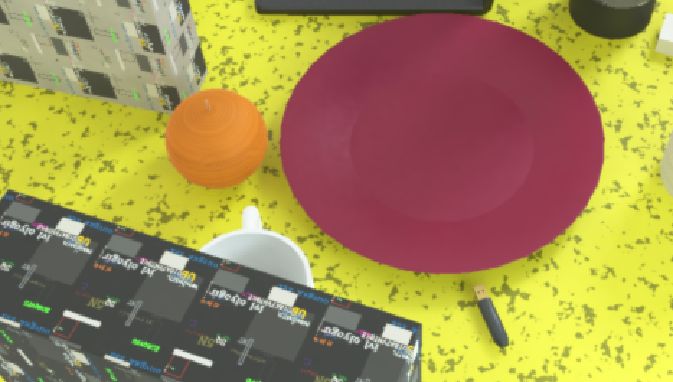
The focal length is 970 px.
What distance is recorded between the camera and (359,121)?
2.635ft

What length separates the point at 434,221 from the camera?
74.5 centimetres

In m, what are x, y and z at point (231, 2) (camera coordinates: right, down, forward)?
(-0.096, -0.174, 0.895)

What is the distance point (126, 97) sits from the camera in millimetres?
822

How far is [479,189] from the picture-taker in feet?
2.49

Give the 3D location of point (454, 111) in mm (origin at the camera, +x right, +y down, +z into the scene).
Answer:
(99, -66, 802)

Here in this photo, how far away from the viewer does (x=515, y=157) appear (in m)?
0.77

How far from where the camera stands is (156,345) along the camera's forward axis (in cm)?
40.2

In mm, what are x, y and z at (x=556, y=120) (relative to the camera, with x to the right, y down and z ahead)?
(181, -58, 782)

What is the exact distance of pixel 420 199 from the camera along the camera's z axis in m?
0.76

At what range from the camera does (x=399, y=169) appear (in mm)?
774

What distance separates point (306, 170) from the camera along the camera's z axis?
76.5cm
